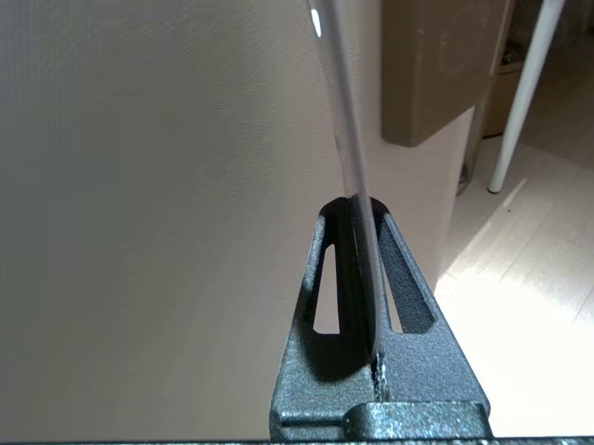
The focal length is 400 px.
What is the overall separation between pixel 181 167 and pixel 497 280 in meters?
1.130

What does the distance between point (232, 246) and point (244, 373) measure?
0.140 meters

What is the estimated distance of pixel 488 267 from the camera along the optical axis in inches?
44.31

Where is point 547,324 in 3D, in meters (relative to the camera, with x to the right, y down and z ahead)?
(0.647, 0.262, 0.996)

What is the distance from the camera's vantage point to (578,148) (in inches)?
52.19

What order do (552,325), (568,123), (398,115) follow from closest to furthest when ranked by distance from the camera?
(398,115)
(552,325)
(568,123)

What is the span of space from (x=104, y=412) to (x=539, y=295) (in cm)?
112.2

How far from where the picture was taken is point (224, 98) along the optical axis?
155mm

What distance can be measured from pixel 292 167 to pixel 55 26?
11.1 centimetres

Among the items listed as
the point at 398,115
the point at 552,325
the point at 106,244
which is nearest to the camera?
the point at 106,244

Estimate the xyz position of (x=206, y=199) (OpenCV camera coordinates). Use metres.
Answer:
(-0.039, -0.010, 0.179)

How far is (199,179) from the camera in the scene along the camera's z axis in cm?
17.1

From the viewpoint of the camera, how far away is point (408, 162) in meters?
0.266

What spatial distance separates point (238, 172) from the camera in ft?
0.595

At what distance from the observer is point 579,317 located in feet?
3.252

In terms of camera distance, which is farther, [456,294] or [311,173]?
[456,294]

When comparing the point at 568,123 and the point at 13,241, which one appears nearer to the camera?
the point at 13,241

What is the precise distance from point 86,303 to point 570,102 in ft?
5.825

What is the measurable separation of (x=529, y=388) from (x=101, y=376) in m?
1.014

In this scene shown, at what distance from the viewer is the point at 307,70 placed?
0.170 m

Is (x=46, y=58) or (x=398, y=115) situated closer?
(x=46, y=58)

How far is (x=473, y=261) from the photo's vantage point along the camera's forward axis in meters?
1.146

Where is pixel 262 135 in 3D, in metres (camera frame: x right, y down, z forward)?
(-0.014, -0.038, 0.177)
